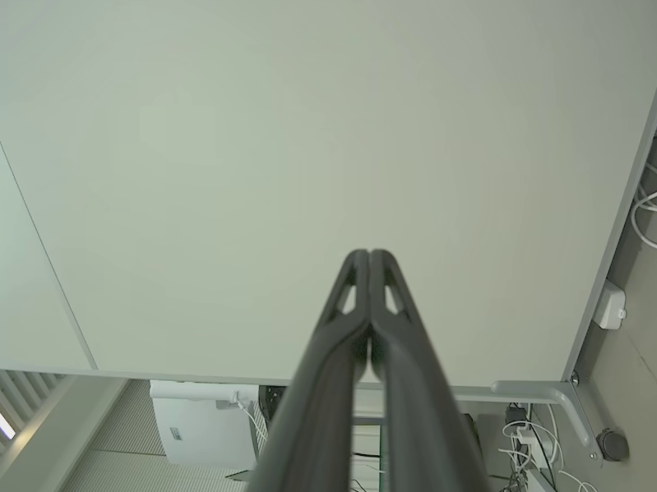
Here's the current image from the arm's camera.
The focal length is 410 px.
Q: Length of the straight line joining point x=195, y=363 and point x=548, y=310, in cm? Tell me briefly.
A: A straight line from point x=195, y=363 to point x=548, y=310 would be 84.3 cm long.
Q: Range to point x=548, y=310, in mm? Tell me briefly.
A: The depth of point x=548, y=310 is 827 mm.
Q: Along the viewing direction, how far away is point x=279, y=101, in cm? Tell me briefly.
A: Point x=279, y=101 sits 67.6 cm from the camera.
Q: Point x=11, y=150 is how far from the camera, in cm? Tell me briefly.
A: In camera coordinates, point x=11, y=150 has a depth of 78.0 cm.
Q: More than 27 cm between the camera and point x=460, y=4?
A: yes
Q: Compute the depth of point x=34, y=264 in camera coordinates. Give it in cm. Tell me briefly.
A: Point x=34, y=264 sits 93.2 cm from the camera.
